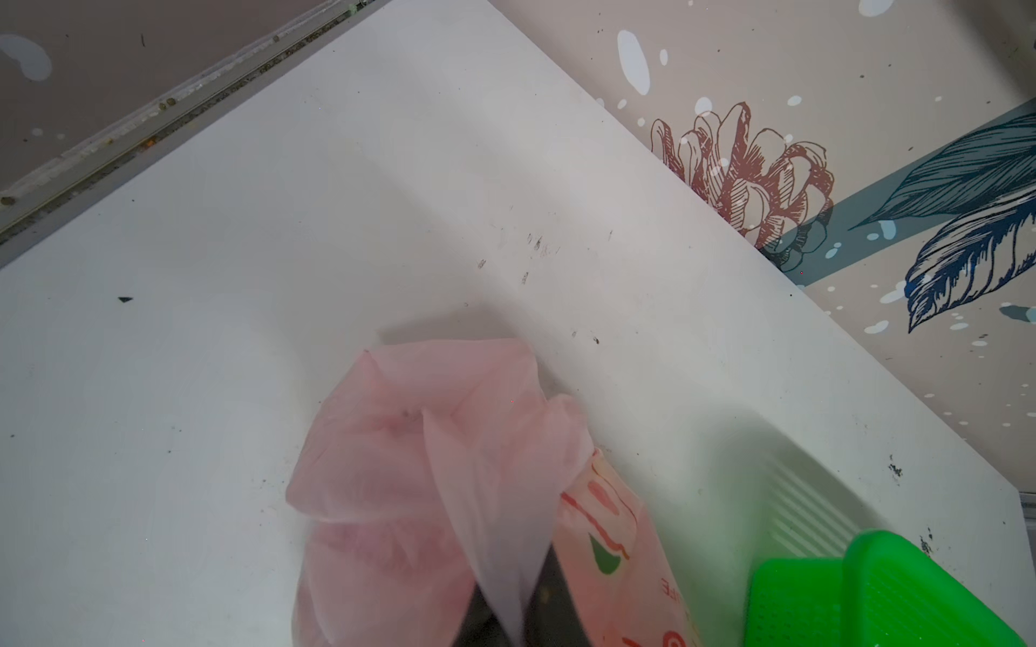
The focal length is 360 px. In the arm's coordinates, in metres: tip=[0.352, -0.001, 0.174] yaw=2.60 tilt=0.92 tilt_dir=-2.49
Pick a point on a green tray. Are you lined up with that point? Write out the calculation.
Green tray: at (883, 596)
Where the gripper would land if it went straight down: (405, 489)
Offset right in the picture ≈ 0.379 m
Offset up in the picture ≈ -0.083 m
Picture right, in the arm's axes = (cos(yaw), sin(yaw)) = (cos(2.60), sin(2.60)) = (-0.857, 0.516)
Picture up, in the arm's axes = (-sin(yaw), cos(yaw)) = (-0.516, -0.857)
Move = offset right × picture right + offset up × picture up = 0.379 × (-0.857, 0.516) + (-0.083) × (-0.516, -0.857) = (-0.282, 0.267) m
New position = tip + move = (0.352, -0.001) + (-0.282, 0.267) = (0.070, 0.266) m
Length of the move = √((-0.282)² + 0.267²) = 0.388 m
Lined up (within 0.02 m)? 0.388 ≥ 0.02, so no
